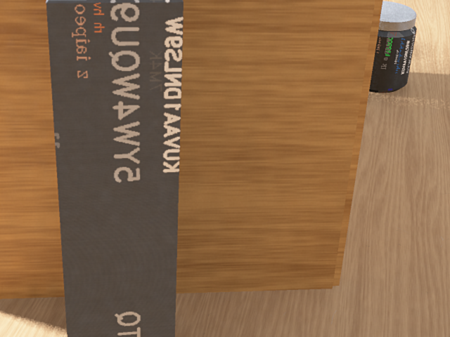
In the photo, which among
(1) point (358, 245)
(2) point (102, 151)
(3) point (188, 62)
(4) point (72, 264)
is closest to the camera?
(2) point (102, 151)

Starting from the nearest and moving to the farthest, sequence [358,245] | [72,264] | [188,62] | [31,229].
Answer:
[72,264] → [188,62] → [31,229] → [358,245]

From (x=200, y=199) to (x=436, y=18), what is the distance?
30.45 inches

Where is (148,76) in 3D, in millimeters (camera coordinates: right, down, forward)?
(-31, -37, 329)

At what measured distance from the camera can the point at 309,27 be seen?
55.0 centimetres

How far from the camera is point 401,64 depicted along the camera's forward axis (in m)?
0.988

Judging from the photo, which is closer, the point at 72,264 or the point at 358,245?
the point at 72,264

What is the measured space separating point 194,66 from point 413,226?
0.306 meters

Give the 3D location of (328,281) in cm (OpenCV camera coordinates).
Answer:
(8.5, 9.2, 66.5)

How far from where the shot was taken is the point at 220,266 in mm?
645

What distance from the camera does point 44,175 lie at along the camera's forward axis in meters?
0.586

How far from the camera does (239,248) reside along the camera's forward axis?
0.638 m

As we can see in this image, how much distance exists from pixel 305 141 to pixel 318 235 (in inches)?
3.40

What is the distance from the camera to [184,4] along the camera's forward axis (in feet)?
1.746

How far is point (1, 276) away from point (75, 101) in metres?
0.337

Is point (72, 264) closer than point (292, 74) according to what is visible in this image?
Yes

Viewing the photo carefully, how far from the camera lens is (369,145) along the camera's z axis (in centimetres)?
88.7

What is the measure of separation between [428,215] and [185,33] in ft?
1.132

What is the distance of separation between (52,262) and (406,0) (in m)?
0.889

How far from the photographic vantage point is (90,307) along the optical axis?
1.260 ft

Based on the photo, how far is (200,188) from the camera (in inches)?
23.85

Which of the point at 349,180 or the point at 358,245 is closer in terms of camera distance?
the point at 349,180

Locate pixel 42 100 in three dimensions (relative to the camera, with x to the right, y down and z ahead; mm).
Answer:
(-124, -47, 556)
